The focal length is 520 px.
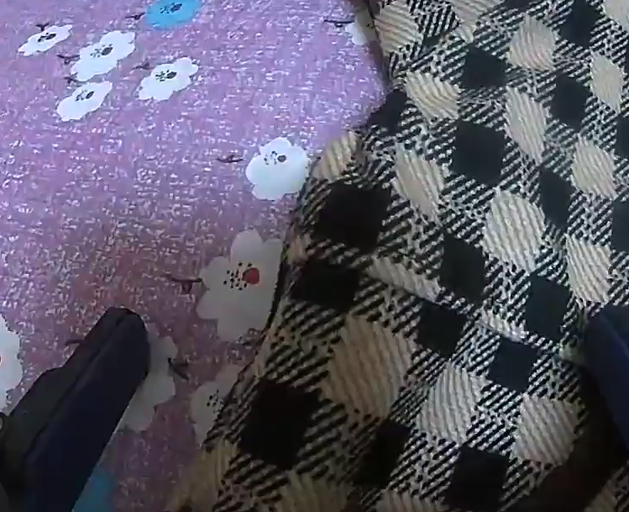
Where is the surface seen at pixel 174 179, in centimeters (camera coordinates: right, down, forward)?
(-4.0, -2.0, 14.1)

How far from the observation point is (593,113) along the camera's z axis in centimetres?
12.2

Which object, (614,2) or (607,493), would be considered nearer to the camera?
(607,493)

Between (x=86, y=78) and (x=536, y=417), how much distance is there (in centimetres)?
17.2

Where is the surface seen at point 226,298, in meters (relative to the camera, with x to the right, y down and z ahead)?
(-0.021, 0.010, 0.124)

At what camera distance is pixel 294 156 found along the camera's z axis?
0.141 metres

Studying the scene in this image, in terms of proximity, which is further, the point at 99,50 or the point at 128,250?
the point at 99,50

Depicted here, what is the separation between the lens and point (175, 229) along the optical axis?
134 millimetres

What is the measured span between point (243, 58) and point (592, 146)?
0.367 ft

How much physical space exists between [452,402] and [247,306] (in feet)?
0.172

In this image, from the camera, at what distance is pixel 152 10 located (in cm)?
17.8

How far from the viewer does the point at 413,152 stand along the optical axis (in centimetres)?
10.4

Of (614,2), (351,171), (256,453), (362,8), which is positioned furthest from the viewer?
(362,8)

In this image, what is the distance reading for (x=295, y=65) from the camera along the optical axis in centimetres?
15.8

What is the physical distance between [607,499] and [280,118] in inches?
5.16

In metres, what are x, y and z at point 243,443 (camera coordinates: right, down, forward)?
(-0.012, 0.032, 0.084)

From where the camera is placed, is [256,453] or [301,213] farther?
[301,213]

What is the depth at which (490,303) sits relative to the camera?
0.337ft

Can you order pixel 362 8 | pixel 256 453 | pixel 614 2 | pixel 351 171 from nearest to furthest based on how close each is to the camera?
pixel 256 453 < pixel 351 171 < pixel 614 2 < pixel 362 8

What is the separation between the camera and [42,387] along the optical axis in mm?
84

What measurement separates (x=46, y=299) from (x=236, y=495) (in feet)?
0.258

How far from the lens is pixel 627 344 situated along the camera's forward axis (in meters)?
0.087
